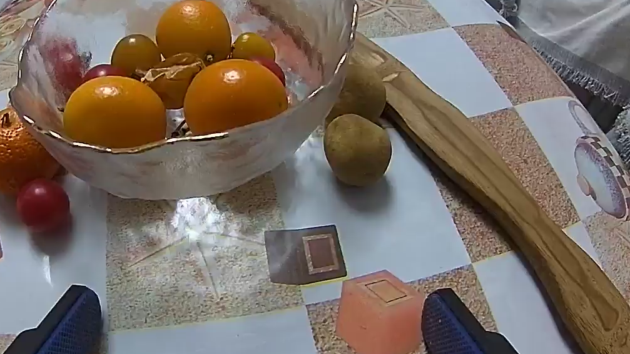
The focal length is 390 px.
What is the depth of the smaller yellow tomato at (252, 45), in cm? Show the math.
Real span ≈ 1.7 cm
Opposite edges: (233, 45), (272, 46)
Span in pixels = √((272 − 233)² + (46 − 45)²) = 39 px
Distance = focal length × real span ÷ span in pixels = 390 × 1.7 ÷ 39 = 17.0 cm
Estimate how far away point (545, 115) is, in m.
0.153
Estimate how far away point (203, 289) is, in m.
0.117
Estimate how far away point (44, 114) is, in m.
0.120
